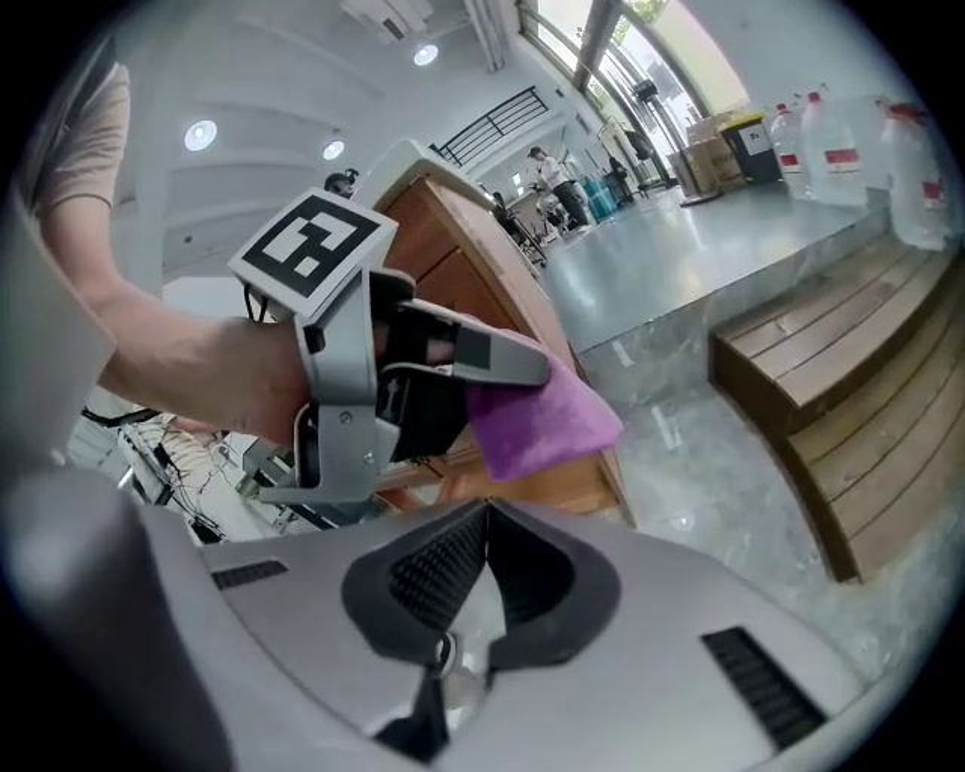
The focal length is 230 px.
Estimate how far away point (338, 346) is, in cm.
10.0
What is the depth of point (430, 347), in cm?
12.6
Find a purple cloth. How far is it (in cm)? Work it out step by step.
Position in the image: (523, 430)
Edges: (476, 443), (594, 393)
Span in the image = √((594 - 476)² + (443 - 393)²) = 128 px
Actual span ≈ 9.4 cm
Distance from the camera = focal length × actual span / span in the image = 230 × 9.4 / 128 = 16.9 cm
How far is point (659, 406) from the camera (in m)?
0.666
